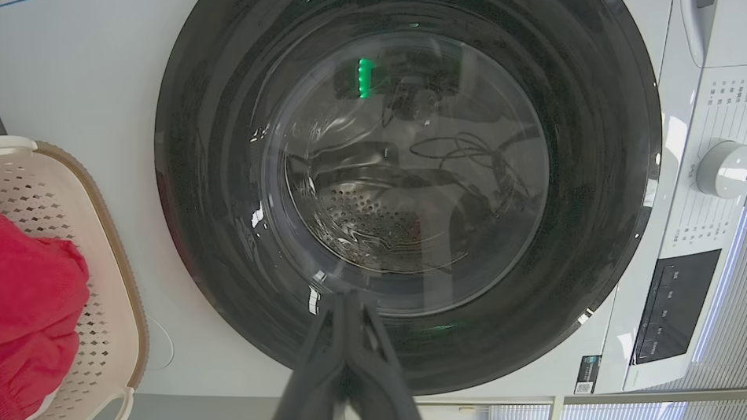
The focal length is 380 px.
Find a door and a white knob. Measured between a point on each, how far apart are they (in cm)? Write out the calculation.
Door: at (404, 171), depth ≈ 39.7 cm
White knob: at (726, 167), depth ≈ 31.6 cm
Offset in the image plane ≈ 26.9 cm
Depth offset = 39.7 - 31.6 = 8.1 cm
Straight-line distance = √(offset in the image plane² + depth offset²) = √(26.9² + 8.1²) = 28.1 cm
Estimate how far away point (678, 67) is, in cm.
30.4
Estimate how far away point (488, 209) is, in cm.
38.9
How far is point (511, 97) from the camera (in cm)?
33.7
